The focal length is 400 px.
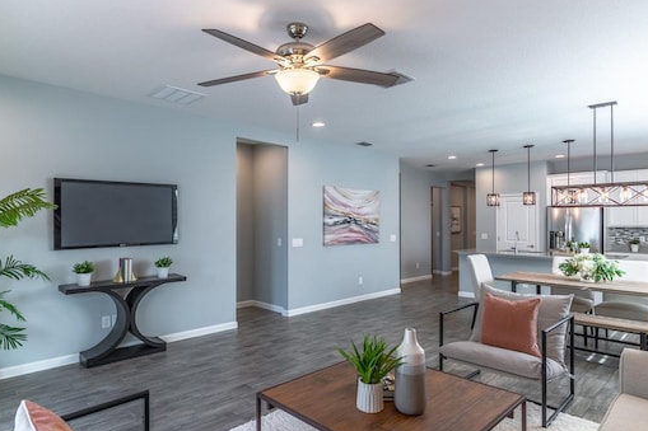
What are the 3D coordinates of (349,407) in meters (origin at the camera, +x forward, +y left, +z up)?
(2.10, -0.13, -0.99)

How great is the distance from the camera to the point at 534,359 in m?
2.90

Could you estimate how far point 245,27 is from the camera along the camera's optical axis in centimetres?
258

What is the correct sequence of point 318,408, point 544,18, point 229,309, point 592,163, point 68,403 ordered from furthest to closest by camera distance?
1. point 592,163
2. point 229,309
3. point 68,403
4. point 544,18
5. point 318,408

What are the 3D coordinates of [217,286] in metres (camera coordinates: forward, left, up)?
(5.06, 1.36, -0.90)

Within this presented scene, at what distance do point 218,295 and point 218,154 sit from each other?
1.79 m

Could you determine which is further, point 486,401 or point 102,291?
point 102,291

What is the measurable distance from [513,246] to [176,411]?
7.49m

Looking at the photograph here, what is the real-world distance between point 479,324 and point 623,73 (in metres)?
2.47

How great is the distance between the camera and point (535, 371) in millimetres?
2801

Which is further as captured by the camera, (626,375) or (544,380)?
(544,380)

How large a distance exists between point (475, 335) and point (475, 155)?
505cm

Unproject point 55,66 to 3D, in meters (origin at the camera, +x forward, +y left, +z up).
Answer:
(3.28, 2.26, 1.25)

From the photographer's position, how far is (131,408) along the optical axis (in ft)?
9.86

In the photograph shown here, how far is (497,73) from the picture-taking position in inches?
135

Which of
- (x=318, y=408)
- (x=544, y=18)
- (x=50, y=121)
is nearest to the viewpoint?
(x=318, y=408)

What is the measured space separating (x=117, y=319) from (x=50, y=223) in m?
1.17

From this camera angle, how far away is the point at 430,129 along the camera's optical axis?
552cm

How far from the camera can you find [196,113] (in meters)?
4.75

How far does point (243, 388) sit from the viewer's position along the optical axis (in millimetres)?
3431

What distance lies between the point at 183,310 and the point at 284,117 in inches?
104

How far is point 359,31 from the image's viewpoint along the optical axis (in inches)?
79.7
